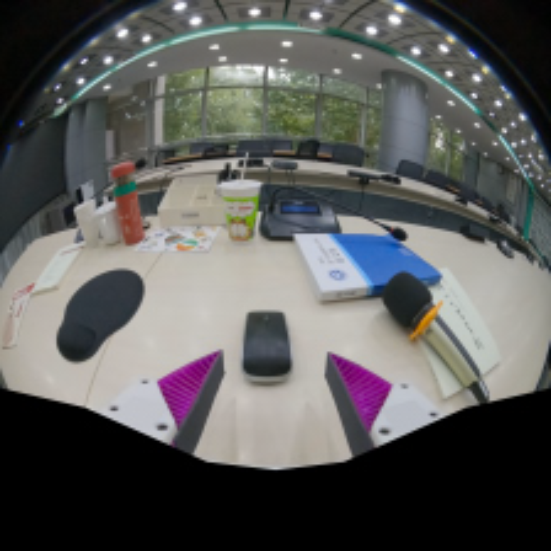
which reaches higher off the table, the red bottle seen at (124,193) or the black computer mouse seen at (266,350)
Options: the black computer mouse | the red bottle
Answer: the red bottle
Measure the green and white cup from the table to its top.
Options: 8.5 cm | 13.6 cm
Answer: 13.6 cm
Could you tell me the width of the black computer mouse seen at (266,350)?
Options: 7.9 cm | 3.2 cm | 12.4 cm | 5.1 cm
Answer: 5.1 cm
